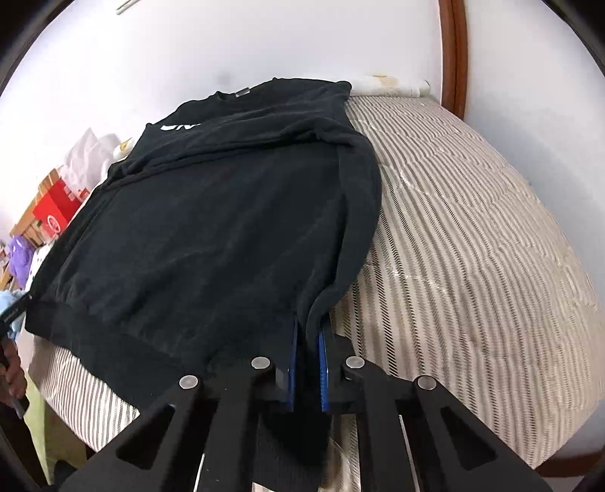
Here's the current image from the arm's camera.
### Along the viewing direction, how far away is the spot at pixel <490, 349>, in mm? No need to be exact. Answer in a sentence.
The distance from the camera to the spot at pixel <490, 349> comes out to 104 millimetres.

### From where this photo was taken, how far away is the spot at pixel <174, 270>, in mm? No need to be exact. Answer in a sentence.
Looking through the camera, the spot at pixel <174, 270> is about 173 millimetres away.

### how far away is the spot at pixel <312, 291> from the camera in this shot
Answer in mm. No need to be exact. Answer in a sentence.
From where the picture was taken, the spot at pixel <312, 291> is about 139 millimetres away.

